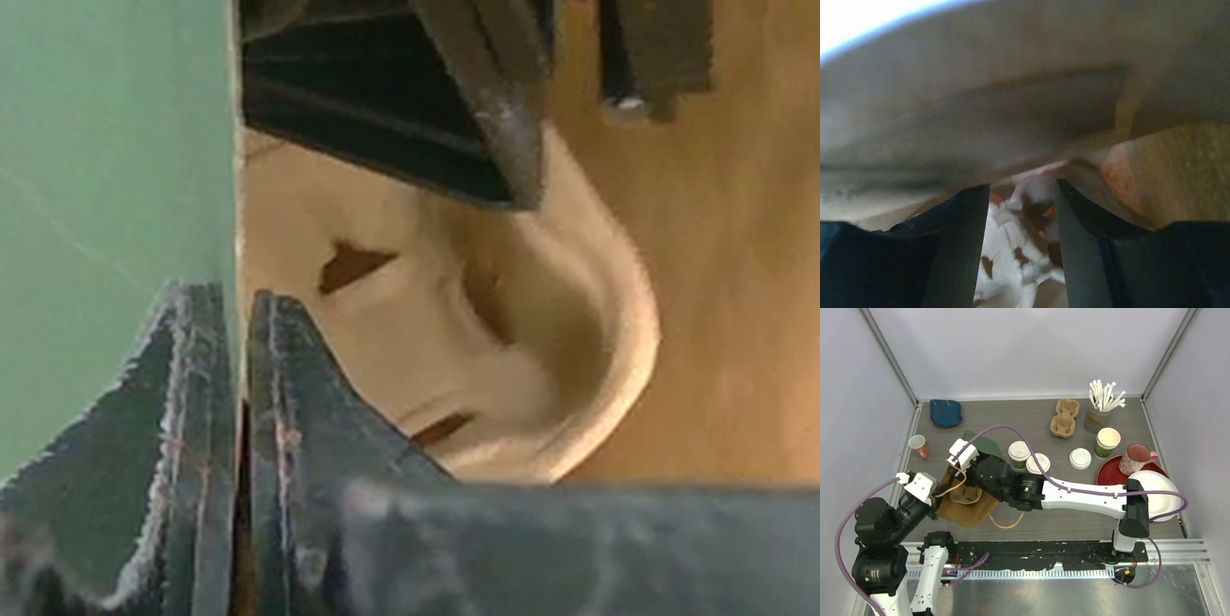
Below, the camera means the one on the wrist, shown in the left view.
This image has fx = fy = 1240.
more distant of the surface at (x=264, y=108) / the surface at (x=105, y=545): the surface at (x=264, y=108)
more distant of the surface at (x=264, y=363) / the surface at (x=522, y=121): the surface at (x=522, y=121)
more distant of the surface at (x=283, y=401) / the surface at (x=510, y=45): the surface at (x=510, y=45)
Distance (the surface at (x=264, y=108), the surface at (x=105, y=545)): 0.125 m
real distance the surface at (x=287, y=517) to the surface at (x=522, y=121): 0.087 m
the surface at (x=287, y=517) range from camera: 0.082 m
